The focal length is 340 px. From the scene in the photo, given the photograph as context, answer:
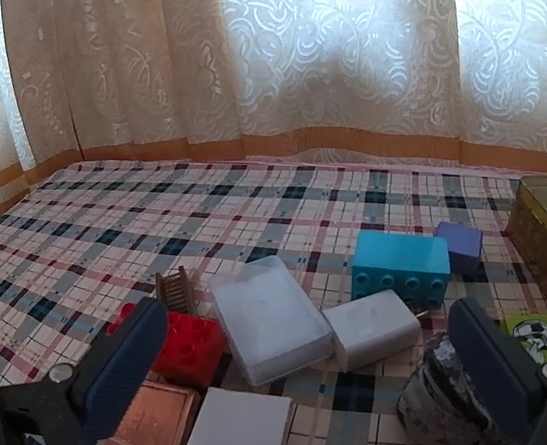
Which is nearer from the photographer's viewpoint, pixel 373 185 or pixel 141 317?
pixel 141 317

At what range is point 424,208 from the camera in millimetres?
303

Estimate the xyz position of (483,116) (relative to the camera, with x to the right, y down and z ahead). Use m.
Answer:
(0.244, -0.123, 0.327)

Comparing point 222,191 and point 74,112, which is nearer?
point 222,191

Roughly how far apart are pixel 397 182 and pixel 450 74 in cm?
13.7

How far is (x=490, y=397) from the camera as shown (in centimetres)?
6.7

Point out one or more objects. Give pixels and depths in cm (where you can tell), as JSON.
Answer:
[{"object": "green football brick", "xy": [535, 338], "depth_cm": 12.9}, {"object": "purple block", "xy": [460, 247], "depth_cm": 21.7}, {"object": "small wooden rack", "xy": [176, 288], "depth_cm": 22.4}, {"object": "blue brick", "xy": [399, 271], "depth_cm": 19.4}, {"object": "red brick", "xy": [187, 349], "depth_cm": 15.7}, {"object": "clear plastic box", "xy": [267, 327]}]

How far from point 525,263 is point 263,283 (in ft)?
0.68

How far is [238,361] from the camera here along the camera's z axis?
17.1cm

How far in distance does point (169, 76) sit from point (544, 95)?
47.0 cm

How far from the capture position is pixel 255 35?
33.7 centimetres

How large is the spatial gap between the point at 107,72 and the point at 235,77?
0.682ft

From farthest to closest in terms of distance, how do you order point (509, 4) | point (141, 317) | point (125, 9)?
point (125, 9), point (509, 4), point (141, 317)

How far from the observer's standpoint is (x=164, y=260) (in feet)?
0.91

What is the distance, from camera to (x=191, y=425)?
0.14 meters

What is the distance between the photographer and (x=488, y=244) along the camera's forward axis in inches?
9.59

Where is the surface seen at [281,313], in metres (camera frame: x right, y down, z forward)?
(0.004, 0.051, 0.186)

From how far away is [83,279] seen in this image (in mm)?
262
